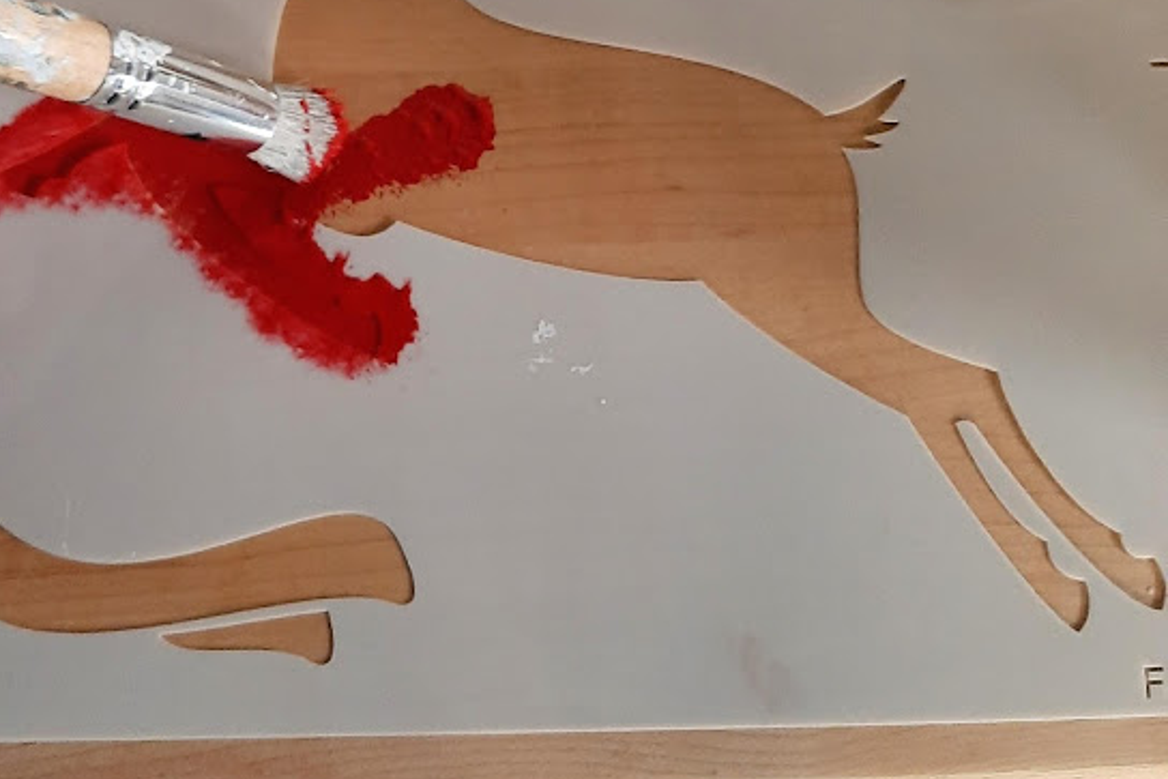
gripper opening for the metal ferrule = 17 millimetres.
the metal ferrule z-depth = 442 millimetres.
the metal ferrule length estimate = 40 millimetres.
